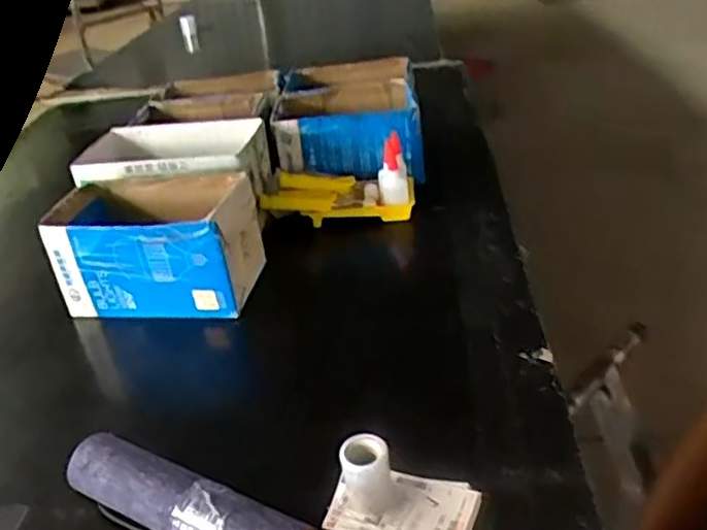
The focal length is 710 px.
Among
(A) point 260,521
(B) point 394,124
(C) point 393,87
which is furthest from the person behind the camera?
(C) point 393,87

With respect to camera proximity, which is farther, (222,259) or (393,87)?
(393,87)

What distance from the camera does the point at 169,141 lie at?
1.376m

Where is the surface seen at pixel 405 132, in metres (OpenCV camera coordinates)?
(0.101, -0.256, 1.378)

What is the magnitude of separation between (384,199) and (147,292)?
1.540 feet

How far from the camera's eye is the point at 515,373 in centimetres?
88.1

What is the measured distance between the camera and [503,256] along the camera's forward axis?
3.755 feet

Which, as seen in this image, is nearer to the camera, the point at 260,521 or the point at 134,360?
the point at 260,521

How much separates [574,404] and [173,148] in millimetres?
870

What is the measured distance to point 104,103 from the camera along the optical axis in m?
2.244

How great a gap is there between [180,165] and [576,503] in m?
0.822

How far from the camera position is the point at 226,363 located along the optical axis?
102.7 centimetres

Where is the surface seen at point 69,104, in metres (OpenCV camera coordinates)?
(-0.890, -0.502, 2.230)

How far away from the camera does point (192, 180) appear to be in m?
1.162

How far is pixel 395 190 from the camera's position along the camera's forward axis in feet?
4.232

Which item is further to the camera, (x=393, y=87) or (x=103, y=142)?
(x=393, y=87)

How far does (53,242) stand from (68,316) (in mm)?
139

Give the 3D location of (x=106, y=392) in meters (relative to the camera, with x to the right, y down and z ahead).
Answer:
(-0.378, 0.195, 1.088)

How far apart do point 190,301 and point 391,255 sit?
408mm

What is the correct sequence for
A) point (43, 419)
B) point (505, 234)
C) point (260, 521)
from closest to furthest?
point (260, 521), point (43, 419), point (505, 234)

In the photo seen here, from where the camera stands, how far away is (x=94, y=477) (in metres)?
0.729

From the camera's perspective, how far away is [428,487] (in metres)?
0.739

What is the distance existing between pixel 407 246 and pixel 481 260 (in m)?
0.192
